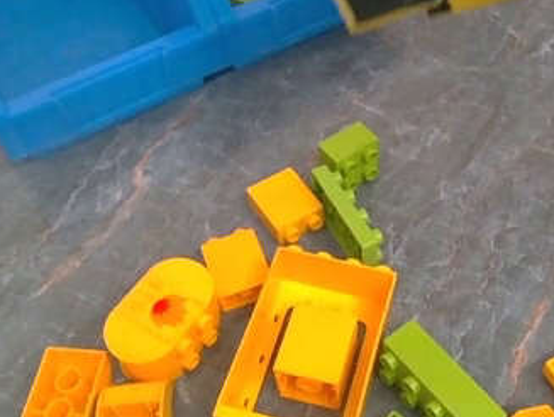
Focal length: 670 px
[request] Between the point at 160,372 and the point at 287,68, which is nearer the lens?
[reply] It's the point at 160,372.
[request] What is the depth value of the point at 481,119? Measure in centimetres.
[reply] 44 centimeters from the camera.
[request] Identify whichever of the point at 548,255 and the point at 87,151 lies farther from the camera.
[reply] The point at 87,151 is the farther one.
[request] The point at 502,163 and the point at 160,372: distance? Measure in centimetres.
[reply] Estimated: 24 centimeters.
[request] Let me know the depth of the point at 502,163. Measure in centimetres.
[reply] I'd say 42 centimeters.
